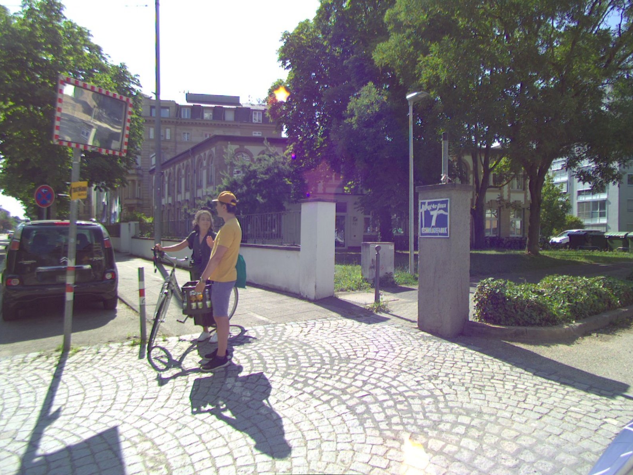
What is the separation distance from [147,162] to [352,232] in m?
37.2

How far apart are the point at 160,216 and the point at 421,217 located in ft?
130

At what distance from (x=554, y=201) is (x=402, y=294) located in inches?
1756

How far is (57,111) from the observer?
4.31m

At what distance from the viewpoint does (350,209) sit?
89.0ft

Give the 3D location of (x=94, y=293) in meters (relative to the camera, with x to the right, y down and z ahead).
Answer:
(-3.75, 0.91, 6.71)

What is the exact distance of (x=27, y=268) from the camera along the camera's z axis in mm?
6252

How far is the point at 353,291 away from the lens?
8.38 meters

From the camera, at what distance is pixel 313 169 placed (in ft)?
68.4

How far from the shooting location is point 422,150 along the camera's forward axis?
551 inches

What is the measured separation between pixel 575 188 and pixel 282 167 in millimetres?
51367

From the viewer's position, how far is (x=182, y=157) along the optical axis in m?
34.7

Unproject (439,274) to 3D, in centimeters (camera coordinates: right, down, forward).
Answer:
(166, 48, 526)

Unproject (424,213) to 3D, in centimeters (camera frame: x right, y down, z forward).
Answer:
(151, -33, 545)

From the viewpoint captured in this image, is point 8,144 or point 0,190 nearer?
point 8,144

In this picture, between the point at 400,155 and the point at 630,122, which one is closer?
the point at 630,122

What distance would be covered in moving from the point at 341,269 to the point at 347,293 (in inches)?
133

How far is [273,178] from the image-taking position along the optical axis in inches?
943

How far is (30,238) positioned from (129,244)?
17.2 metres

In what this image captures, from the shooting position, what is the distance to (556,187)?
47279mm

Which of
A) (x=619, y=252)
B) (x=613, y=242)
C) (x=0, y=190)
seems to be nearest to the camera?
(x=619, y=252)

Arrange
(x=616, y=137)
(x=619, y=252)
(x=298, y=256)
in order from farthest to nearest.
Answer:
(x=619, y=252) > (x=616, y=137) > (x=298, y=256)

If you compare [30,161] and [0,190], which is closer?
[30,161]
